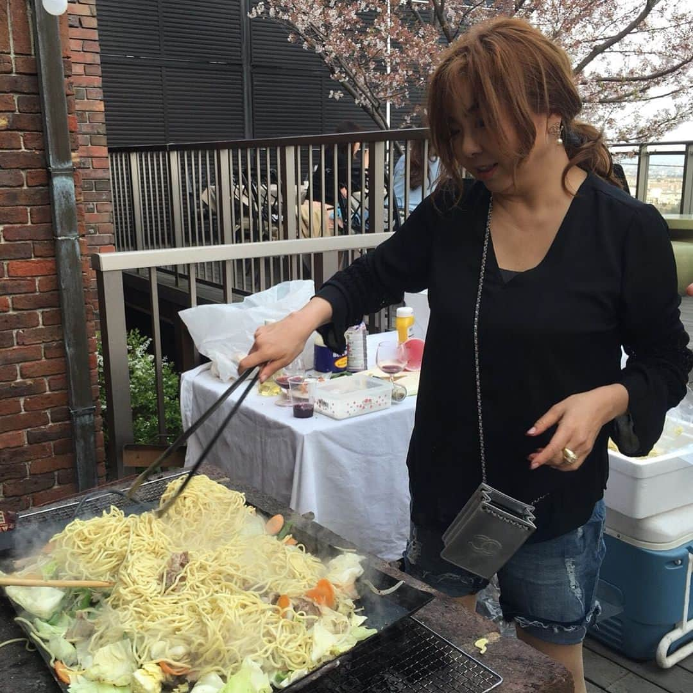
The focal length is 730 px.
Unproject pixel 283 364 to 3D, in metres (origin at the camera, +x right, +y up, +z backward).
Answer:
(-0.16, -0.05, -1.81)

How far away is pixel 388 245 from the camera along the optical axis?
207 cm

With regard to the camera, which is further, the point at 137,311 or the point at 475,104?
the point at 137,311

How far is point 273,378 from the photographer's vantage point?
10.8ft

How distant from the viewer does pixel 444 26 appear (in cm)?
816

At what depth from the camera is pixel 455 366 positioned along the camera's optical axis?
1840mm

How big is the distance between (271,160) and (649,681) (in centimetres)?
917

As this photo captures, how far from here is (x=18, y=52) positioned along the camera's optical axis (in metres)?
3.54

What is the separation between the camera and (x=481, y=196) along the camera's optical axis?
192 cm

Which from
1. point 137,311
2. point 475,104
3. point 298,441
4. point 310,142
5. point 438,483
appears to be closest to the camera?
point 475,104

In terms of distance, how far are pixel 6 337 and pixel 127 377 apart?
0.69 metres

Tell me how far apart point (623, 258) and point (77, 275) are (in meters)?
2.91

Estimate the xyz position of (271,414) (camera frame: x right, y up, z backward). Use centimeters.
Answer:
(-31, -28, -300)

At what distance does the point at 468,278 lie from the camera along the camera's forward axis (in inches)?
71.9

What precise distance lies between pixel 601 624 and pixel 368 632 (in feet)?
6.54

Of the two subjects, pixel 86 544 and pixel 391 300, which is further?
pixel 391 300

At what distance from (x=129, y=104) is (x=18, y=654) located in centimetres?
1002

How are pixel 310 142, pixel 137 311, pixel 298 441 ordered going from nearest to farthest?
pixel 298 441 → pixel 310 142 → pixel 137 311

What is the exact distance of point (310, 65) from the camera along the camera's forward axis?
1184cm

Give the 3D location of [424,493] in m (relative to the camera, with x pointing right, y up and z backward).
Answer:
(0.21, -0.40, -1.98)

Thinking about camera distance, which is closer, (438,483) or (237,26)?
(438,483)

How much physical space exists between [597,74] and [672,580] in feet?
26.5

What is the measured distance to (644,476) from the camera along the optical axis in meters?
2.85
